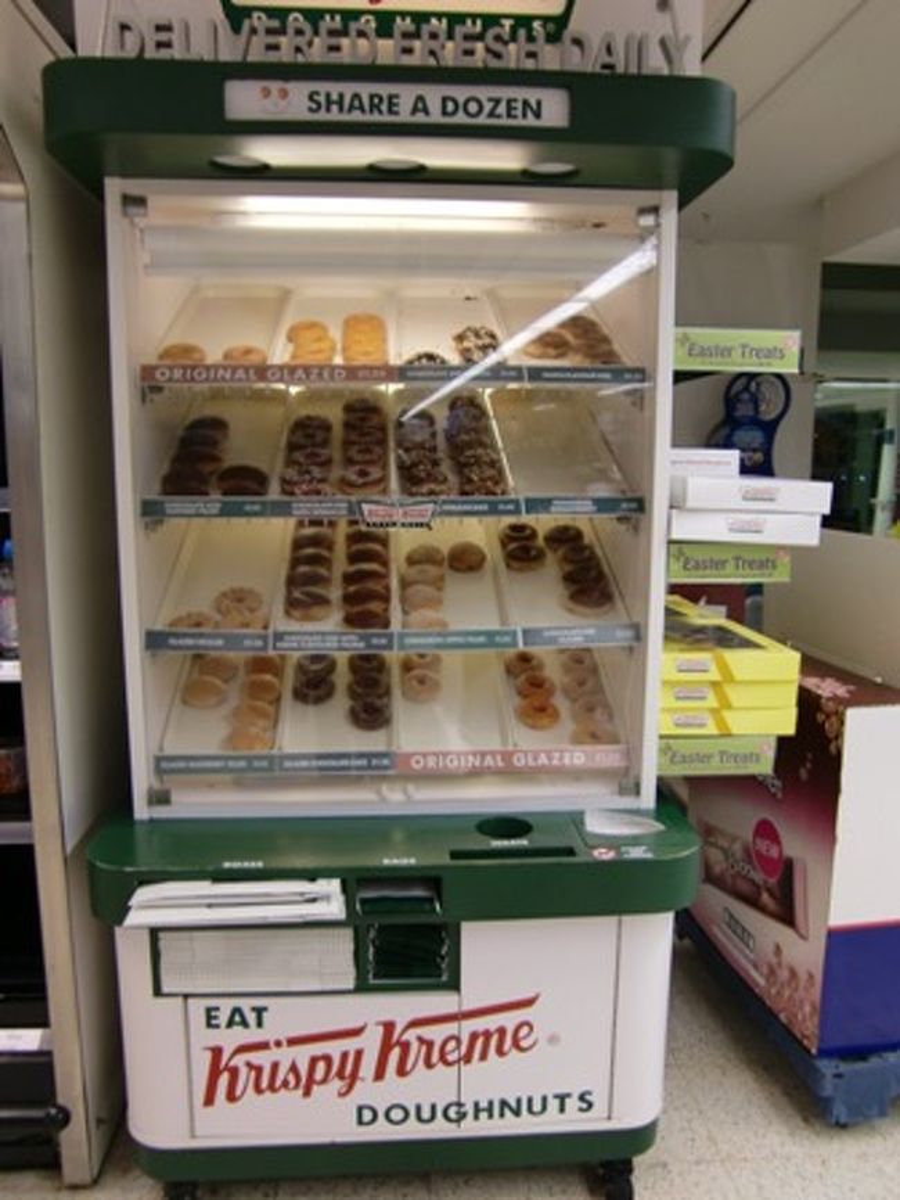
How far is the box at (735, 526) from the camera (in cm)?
198.2
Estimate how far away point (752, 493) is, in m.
1.95
